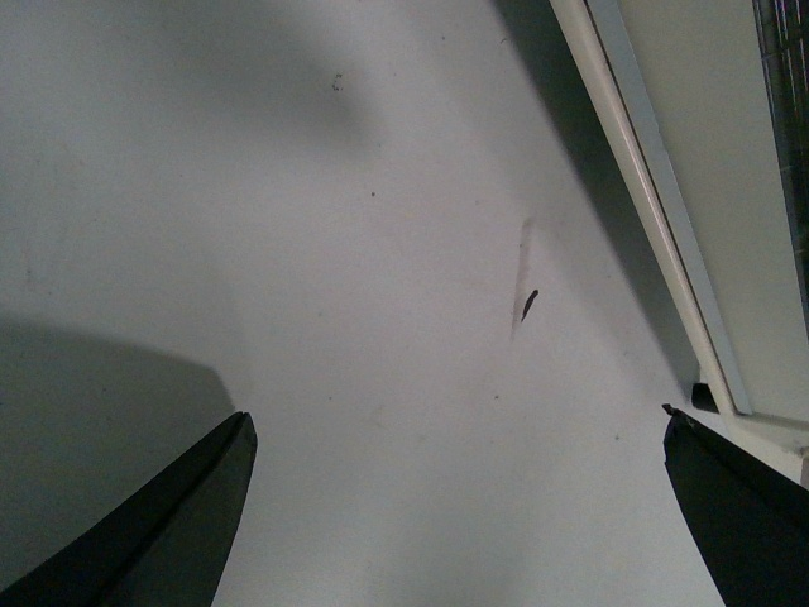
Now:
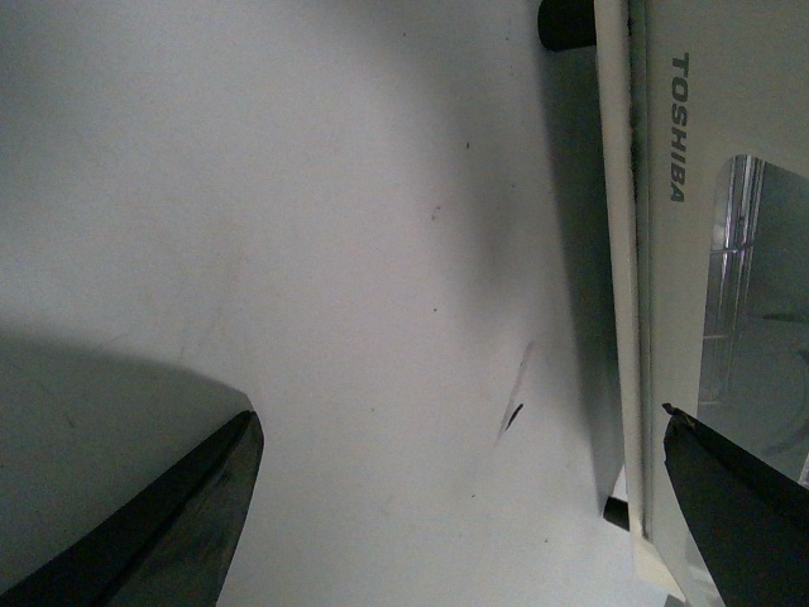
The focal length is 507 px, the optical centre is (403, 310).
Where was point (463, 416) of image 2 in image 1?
[453, 311]
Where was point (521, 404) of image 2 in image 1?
[535, 290]
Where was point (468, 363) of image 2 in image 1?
[442, 251]
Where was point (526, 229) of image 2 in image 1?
[479, 87]
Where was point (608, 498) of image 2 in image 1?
[695, 385]
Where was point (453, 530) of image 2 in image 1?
[480, 435]
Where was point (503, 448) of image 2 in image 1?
[524, 341]
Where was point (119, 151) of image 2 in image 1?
out of view
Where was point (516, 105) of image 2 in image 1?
out of view
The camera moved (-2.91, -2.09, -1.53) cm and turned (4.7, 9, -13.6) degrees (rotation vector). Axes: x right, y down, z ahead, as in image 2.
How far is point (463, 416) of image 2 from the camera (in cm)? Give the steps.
Same point in image 1: (453, 311)
Lens distortion: small
Corrected for the turn = (453, 311) rotated by (-4.7, -9, 13.6) degrees = (367, 355)
Disparity in x = 367 − 463 = -96 px
Pixels from centre = 367 − 403 = -36 px
Depth = (focal length × move right − pixels from centre × move ahead) ÷ disparity = (507 × (-2.91) − (-36) × (-1.53)) ÷ (-96) = (-1475.37 − 55.08) ÷ (-96) = -1530.45 ÷ (-96) = 15.9 cm
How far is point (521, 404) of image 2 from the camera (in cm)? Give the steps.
Same point in image 1: (535, 290)
Lens distortion: small
Corrected for the turn = (535, 290) rotated by (-4.7, -9, 13.6) degrees = (450, 353)
Disparity in x = 450 − 521 = -71 px
Pixels from centre = 450 − 403 = 47 px
Depth = (focal length × move right − pixels from centre × move ahead) ÷ disparity = (507 × (-2.91) − 47 × (-1.53)) ÷ (-71) = (-1475.37 − (-71.91)) ÷ (-71) = -1403.46 ÷ (-71) = 19.8 cm
